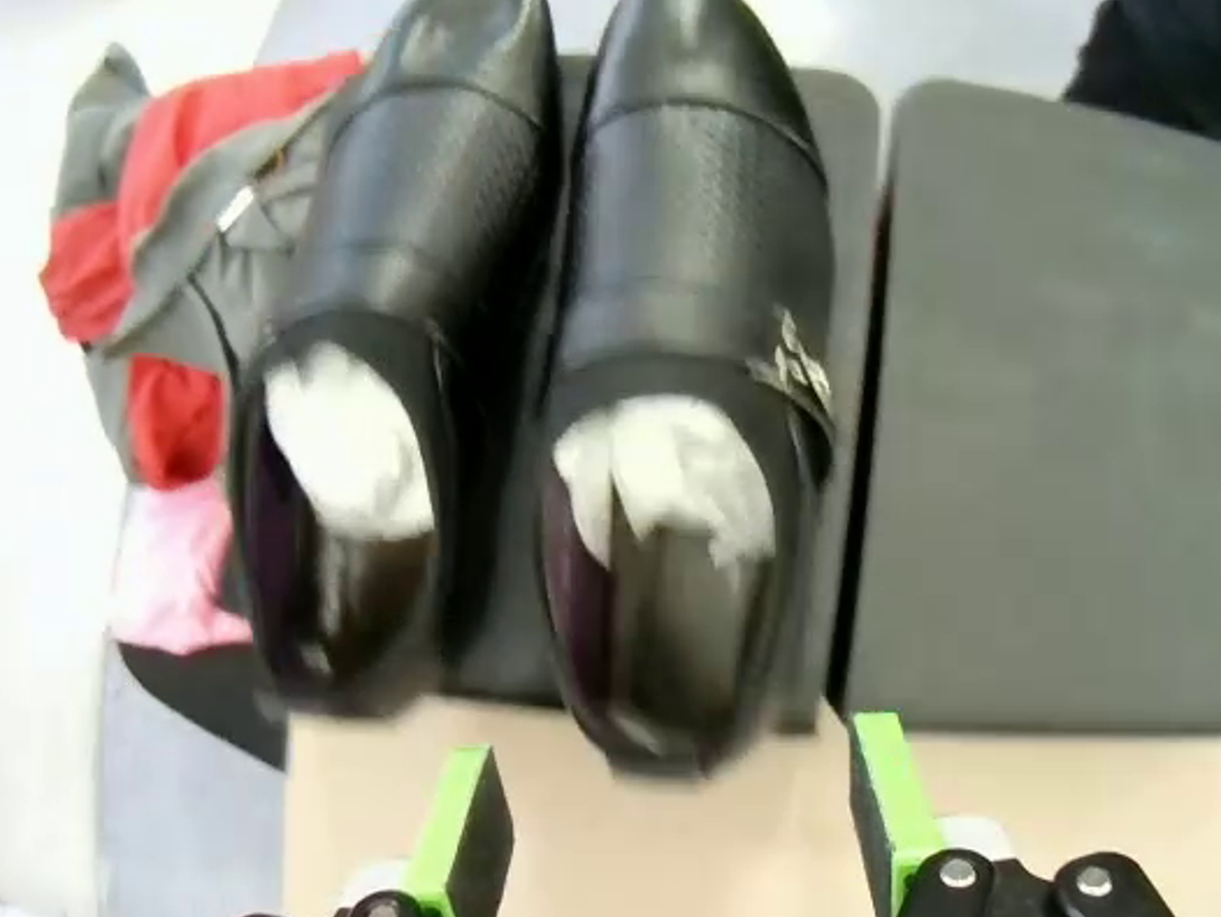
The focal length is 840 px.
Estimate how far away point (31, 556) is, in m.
1.370
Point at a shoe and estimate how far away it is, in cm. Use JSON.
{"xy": [690, 398], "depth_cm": 19.9}
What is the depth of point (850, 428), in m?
0.295
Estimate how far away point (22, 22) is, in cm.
158.8
